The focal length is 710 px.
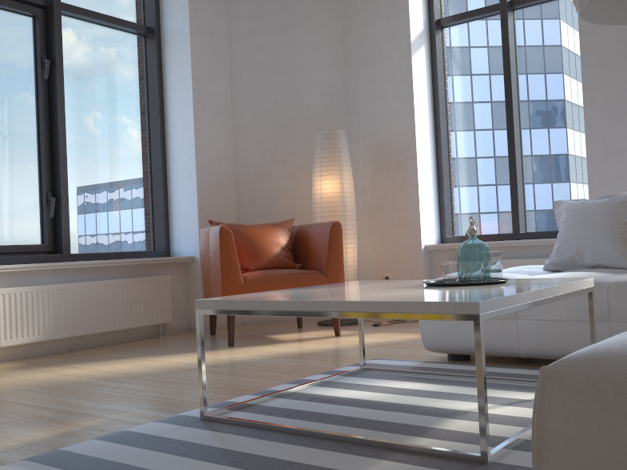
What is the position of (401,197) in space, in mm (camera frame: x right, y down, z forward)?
(717, -307, 5811)

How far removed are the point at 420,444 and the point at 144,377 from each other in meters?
1.86

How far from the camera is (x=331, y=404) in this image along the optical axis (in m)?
2.70

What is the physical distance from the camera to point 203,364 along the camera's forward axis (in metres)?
2.55

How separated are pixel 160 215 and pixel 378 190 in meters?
1.82

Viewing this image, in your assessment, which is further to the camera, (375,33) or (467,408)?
(375,33)

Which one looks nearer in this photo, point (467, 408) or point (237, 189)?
point (467, 408)

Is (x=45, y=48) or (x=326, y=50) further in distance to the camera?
(x=326, y=50)

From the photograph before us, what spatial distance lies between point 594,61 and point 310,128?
2.29 m

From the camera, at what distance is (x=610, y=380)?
1.08m

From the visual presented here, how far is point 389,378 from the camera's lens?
3.19 meters

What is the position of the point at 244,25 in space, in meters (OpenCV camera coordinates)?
(-0.59, -1.79, 6.01)

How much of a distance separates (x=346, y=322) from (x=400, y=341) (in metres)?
1.13

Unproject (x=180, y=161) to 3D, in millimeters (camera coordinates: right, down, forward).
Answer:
(-1073, -594, 5697)

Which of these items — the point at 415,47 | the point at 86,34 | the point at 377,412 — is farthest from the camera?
the point at 415,47

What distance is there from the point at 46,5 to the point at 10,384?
286 cm

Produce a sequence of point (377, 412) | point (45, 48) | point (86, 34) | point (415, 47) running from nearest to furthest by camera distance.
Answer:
point (377, 412), point (45, 48), point (86, 34), point (415, 47)

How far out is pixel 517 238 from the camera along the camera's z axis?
559cm

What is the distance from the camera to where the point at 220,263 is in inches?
180

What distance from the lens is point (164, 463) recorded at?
2032 millimetres

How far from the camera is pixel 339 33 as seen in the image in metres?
6.12

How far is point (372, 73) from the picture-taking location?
596 cm

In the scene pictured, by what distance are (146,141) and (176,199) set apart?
1.81 feet
